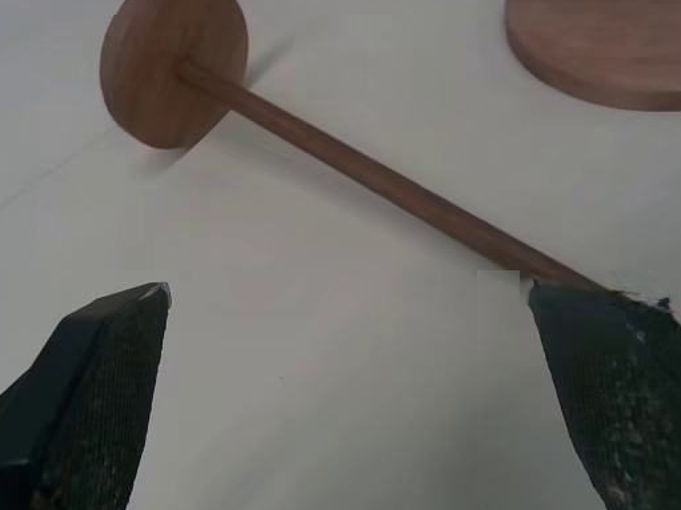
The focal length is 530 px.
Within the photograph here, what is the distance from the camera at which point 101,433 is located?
2.65 inches

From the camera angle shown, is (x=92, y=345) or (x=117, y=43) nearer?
(x=92, y=345)

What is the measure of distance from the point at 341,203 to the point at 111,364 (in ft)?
0.563

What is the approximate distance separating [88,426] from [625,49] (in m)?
0.258

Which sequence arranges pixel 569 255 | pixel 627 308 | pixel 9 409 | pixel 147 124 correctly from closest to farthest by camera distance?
pixel 9 409 → pixel 627 308 → pixel 569 255 → pixel 147 124

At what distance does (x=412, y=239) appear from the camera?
215 mm

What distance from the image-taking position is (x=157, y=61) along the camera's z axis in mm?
247

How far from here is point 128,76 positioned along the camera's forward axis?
239 mm

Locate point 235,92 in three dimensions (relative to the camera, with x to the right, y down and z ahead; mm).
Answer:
(-50, -77, 246)

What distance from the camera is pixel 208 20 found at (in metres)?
0.259

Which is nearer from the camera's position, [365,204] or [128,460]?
[128,460]

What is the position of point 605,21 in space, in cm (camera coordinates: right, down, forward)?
(12.1, -10.7, 24.8)

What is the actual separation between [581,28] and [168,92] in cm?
20.0

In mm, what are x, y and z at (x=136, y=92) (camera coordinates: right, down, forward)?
(-98, -78, 246)

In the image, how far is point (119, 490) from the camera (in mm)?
73

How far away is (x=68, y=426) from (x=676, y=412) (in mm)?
72

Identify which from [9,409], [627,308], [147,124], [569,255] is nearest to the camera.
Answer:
[9,409]

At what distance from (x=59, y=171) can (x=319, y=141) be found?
0.613 ft

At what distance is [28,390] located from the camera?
60 mm

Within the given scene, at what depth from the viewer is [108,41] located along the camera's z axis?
0.233m

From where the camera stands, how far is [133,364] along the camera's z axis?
0.265 feet

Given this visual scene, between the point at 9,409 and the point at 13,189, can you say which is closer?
the point at 9,409

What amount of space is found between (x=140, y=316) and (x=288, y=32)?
0.931 ft
